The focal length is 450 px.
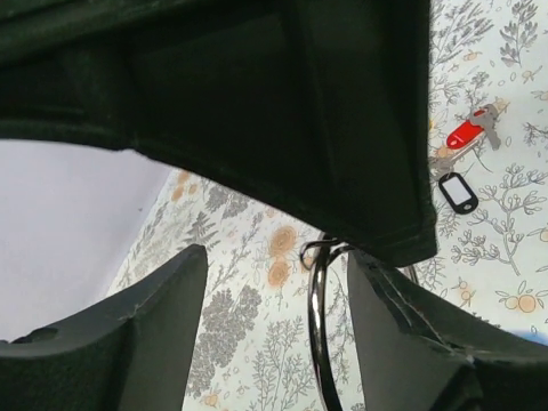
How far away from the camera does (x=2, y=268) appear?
2.071ft

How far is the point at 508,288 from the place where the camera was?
0.32 m

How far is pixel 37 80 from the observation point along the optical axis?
7.9 cm

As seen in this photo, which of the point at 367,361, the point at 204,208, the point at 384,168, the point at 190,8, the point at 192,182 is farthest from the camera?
the point at 192,182

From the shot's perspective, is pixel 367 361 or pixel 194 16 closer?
pixel 194 16

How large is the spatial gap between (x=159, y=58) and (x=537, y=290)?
12.43 inches

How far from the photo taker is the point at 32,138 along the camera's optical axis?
77 millimetres

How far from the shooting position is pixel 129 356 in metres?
0.08

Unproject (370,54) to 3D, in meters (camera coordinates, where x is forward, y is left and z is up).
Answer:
(0.089, -0.020, 0.031)

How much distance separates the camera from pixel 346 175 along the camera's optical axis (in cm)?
10.0

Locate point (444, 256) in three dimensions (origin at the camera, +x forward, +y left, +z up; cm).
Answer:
(36.5, -14.2, -4.2)

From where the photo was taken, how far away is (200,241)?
61.0 cm

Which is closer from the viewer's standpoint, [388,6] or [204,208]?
[388,6]

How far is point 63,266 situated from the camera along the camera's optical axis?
0.69 metres

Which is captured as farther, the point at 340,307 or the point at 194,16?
the point at 340,307

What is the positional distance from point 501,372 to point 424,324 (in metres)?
0.04

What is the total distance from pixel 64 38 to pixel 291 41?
0.04 metres

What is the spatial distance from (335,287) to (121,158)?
0.49 meters

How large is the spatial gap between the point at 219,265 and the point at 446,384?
0.50 metres

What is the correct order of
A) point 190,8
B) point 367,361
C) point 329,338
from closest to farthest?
point 190,8 → point 367,361 → point 329,338

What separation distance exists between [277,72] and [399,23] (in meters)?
0.03

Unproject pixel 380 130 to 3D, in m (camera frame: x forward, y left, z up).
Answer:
(0.097, -0.023, 0.016)

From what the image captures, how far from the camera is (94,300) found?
723 mm
